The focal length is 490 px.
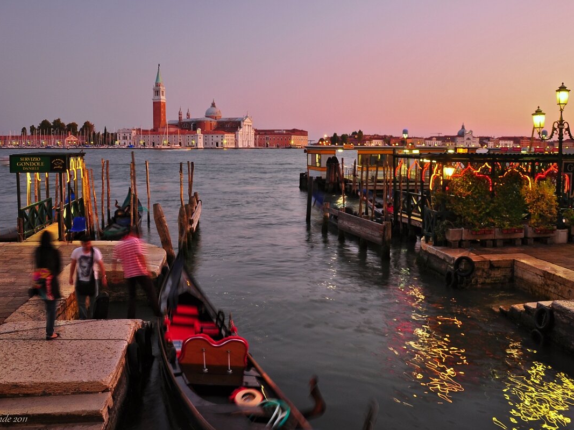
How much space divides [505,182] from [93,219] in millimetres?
9930

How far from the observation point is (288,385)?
556 cm

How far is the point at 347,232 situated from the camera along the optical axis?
14403mm

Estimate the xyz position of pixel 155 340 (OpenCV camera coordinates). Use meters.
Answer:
(-1.76, 1.69, 6.68)

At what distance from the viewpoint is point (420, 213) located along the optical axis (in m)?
12.0

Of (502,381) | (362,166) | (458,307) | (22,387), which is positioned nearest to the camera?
(22,387)

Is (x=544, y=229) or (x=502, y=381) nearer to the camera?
(x=502, y=381)

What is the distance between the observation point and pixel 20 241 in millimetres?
9795

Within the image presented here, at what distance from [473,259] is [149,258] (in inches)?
216

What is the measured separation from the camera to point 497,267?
816 cm

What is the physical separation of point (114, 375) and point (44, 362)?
587 millimetres

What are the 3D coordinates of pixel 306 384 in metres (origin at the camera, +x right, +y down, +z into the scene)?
(0.23, 1.92, 5.62)

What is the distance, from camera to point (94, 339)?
15.1ft

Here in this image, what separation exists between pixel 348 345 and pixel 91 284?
3364 millimetres

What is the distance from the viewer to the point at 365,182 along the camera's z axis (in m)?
24.4

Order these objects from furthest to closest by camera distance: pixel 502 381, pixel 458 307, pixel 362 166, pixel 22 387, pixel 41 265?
pixel 362 166, pixel 458 307, pixel 502 381, pixel 41 265, pixel 22 387

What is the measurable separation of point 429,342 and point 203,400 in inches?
145

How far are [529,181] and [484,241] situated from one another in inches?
59.1

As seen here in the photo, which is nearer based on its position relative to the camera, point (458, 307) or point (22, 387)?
point (22, 387)

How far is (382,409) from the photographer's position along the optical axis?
506 centimetres

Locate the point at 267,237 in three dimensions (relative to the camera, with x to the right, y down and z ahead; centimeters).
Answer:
(-62, 72, 1588)

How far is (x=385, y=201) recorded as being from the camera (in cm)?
1452

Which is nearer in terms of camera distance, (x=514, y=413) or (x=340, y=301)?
(x=514, y=413)
